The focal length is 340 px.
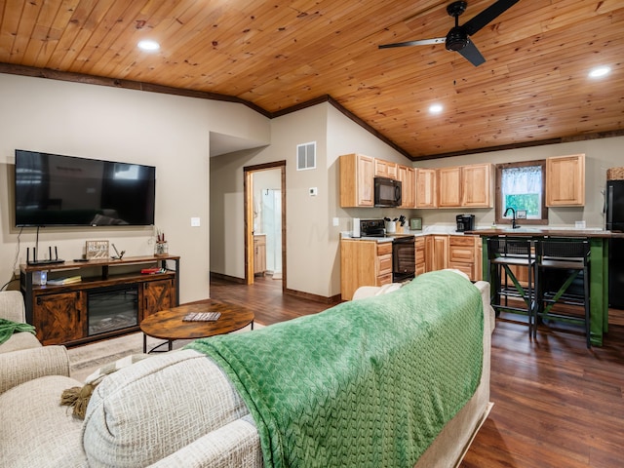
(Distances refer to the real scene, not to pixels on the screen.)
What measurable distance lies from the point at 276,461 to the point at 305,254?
4593mm

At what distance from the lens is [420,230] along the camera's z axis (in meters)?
7.09

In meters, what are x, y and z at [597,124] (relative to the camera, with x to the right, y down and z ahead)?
(4.18, -1.61, 4.98)

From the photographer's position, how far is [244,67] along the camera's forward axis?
397 cm

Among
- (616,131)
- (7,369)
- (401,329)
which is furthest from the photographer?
(616,131)

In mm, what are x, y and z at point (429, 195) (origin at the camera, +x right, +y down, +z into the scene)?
(2298, -753, 6652)

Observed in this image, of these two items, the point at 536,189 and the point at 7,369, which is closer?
the point at 7,369

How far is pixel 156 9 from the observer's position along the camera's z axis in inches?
106

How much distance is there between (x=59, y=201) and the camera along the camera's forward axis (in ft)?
11.4

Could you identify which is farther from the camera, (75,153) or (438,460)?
(75,153)

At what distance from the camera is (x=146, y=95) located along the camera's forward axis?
4.21 m

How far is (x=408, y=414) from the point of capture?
108cm

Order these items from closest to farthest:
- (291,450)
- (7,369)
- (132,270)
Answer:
(291,450) < (7,369) < (132,270)

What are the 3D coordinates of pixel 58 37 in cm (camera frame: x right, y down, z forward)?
(-219, -170, 294)

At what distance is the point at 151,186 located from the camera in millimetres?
4156

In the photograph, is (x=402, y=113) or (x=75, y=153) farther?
(x=402, y=113)

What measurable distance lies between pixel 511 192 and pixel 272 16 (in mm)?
5209

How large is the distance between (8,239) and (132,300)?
4.16ft

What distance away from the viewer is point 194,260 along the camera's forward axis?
15.4ft

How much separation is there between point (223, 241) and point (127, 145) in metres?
2.84

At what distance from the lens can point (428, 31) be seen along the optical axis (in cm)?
338

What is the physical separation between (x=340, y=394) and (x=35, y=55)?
13.5ft

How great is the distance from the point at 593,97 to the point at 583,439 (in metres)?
4.32
